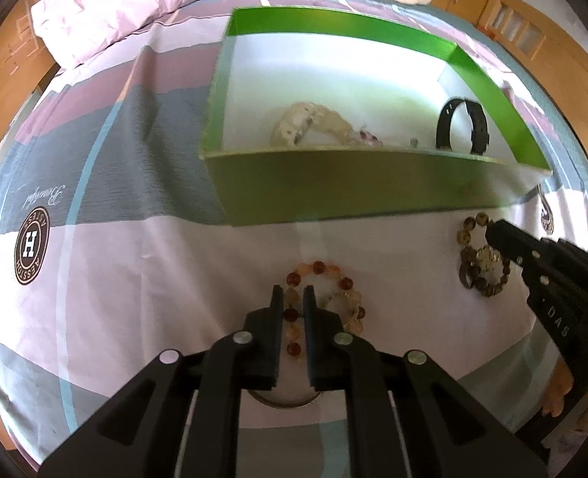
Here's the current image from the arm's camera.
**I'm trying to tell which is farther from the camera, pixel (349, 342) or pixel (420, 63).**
pixel (420, 63)

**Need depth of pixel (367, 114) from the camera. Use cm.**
19.3

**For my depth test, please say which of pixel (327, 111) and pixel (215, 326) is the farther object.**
pixel (327, 111)

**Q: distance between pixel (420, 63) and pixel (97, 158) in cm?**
38.0

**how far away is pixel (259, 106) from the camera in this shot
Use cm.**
18.4

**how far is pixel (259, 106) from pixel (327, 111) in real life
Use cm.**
6.6

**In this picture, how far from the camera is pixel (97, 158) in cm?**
15.8

